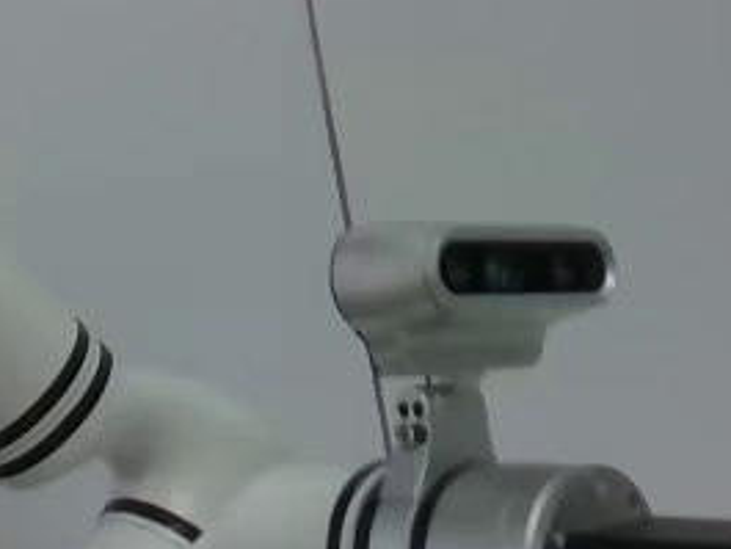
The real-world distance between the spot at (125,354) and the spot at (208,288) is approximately 2.1 inches.
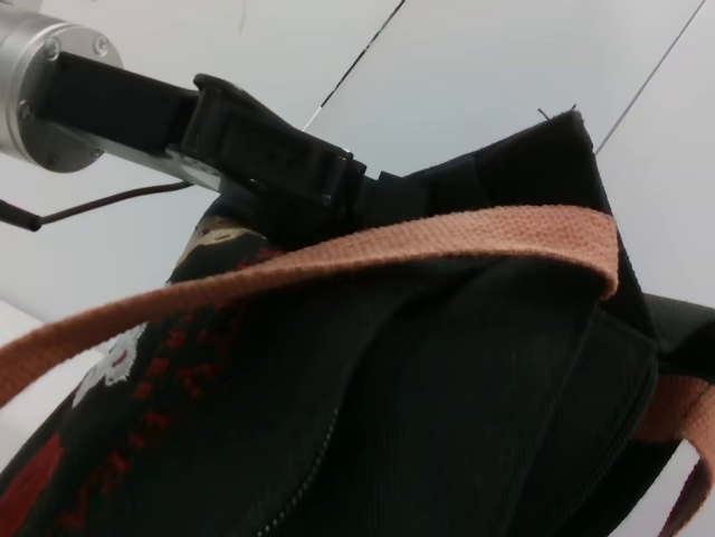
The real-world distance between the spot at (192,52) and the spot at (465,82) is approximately 11.7 inches.
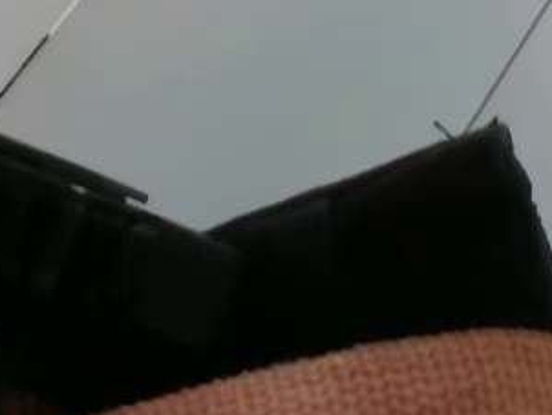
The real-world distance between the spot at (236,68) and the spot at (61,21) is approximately 6.5 inches.
